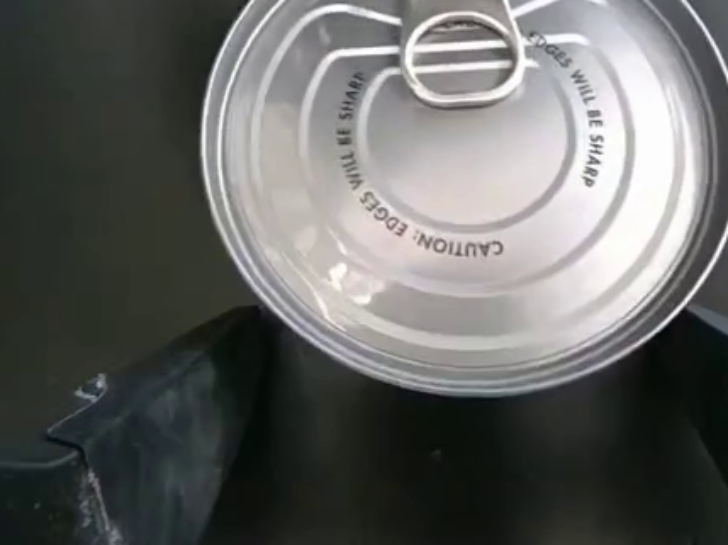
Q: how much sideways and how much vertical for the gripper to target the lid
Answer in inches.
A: 0.1 in to the left, then 1.6 in up.
